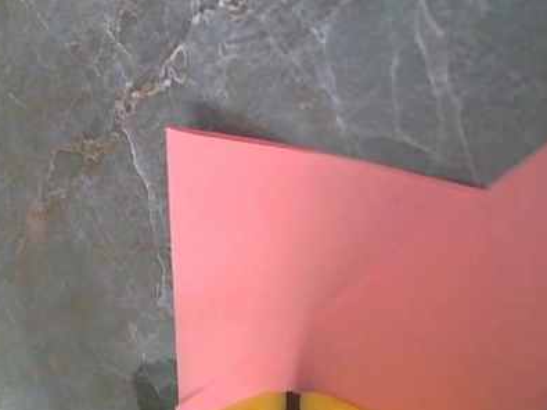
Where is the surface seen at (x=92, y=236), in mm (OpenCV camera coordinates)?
(-45, 8, 136)

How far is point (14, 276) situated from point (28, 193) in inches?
1.49

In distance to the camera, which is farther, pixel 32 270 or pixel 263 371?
pixel 32 270

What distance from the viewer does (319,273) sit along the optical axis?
84 mm

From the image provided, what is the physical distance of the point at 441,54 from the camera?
65 mm

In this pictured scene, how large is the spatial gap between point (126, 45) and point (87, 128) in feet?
0.086

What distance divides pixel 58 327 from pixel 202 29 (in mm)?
110

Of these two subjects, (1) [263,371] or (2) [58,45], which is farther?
(2) [58,45]

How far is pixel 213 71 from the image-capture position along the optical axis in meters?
0.093

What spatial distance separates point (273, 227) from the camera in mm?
90

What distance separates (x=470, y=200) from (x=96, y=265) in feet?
0.334

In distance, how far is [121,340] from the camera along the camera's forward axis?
0.452 ft

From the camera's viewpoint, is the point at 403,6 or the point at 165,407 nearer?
the point at 403,6

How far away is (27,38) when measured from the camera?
13.8 centimetres

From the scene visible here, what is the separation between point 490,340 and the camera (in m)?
0.066

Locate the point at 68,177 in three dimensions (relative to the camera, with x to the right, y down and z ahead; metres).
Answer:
(-0.051, -0.007, 0.139)

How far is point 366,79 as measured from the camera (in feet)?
0.239

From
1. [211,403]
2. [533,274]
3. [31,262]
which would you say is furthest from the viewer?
[31,262]

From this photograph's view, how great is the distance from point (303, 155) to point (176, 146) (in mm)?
31

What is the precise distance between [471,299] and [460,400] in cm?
1.5

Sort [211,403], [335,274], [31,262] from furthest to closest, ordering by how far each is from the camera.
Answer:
1. [31,262]
2. [211,403]
3. [335,274]

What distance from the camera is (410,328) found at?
0.074m

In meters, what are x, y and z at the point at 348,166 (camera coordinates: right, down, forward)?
(0.011, -0.005, 0.077)
